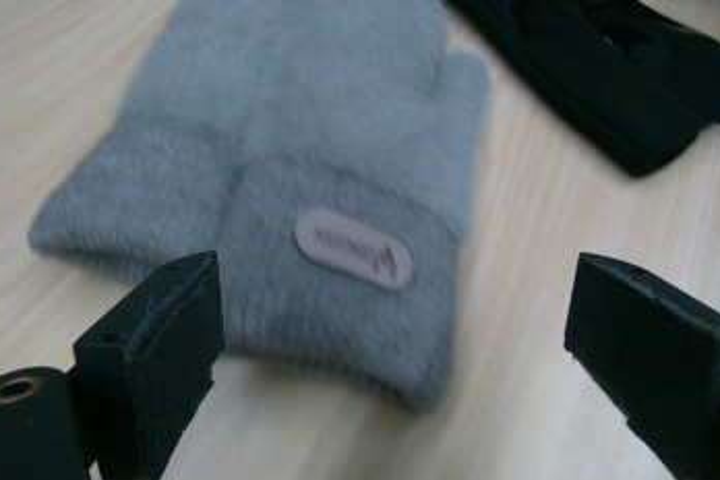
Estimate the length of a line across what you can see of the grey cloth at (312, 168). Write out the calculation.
True size ≈ 14.6 cm
Edge pixels: (123, 109), (468, 218)
Size in pixels = √((468 − 123)² + (218 − 109)²) = 362 px
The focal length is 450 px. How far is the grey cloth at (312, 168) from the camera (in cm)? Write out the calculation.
Depth = focal length × true size ÷ size in pixels = 450 × 14.6 ÷ 362 = 18.1 cm
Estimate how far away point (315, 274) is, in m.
0.14
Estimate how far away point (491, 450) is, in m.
0.14
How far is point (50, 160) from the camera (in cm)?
21.3
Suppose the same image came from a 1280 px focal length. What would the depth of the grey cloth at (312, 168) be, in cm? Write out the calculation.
Depth = focal length × true size ÷ size in pixels = 1280 × 14.6 ÷ 362 = 51.6 cm
